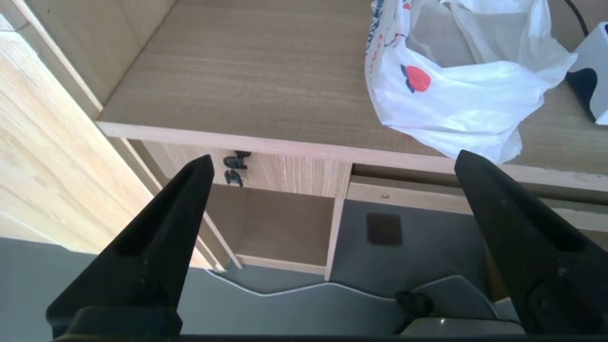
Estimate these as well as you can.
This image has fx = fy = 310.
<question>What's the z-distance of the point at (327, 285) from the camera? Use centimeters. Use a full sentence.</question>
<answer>In this image, the depth of the point at (327, 285) is roughly 101 centimeters.</answer>
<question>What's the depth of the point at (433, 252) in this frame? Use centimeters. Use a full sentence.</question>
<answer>The distance between the lens and the point at (433, 252) is 107 centimeters.</answer>
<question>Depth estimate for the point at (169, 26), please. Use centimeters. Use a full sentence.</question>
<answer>Along the camera's viewing axis, the point at (169, 26) is 51 centimeters out.</answer>
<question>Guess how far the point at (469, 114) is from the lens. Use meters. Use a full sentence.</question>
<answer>Along the camera's viewing axis, the point at (469, 114) is 0.29 meters out.</answer>
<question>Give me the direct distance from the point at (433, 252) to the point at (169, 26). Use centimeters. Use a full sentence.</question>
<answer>The 3D distance between the point at (433, 252) and the point at (169, 26) comes to 99 centimeters.</answer>
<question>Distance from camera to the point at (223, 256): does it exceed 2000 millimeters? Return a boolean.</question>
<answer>false</answer>
